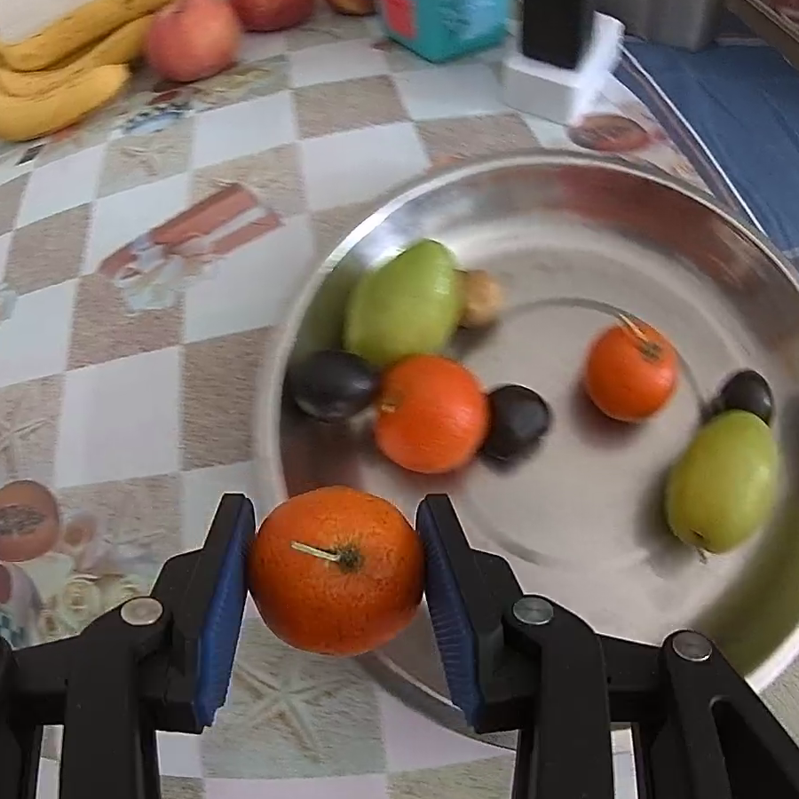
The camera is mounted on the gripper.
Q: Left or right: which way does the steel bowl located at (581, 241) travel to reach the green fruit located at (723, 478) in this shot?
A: Right.
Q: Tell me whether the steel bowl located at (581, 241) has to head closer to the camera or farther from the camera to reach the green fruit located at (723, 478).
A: Closer.
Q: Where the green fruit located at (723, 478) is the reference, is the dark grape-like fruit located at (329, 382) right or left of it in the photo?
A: Left.
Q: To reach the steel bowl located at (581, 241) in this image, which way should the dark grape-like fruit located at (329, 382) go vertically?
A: Up.
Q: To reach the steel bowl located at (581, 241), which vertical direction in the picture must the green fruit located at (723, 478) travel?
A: Up.
